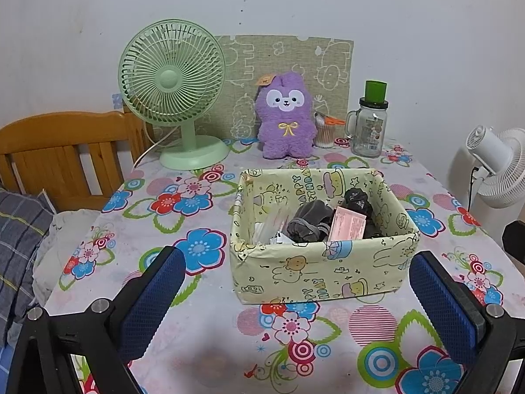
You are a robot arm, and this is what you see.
How wide does the purple plush bunny measure? Answer: about 12.9 cm
How far off is the pale yellow cartoon-print fabric box seen at (324,273) from the pink packet seen at (348,225)? Answer: about 7.0 cm
Which object has the greater depth, the green desk fan or the green lid? Answer: the green lid
please estimate depth for the pink packet Answer: about 31.0 cm
Give me the direct distance from the purple plush bunny seen at (287,117) to the toothpick holder seen at (324,133). Answer: about 12.0 cm
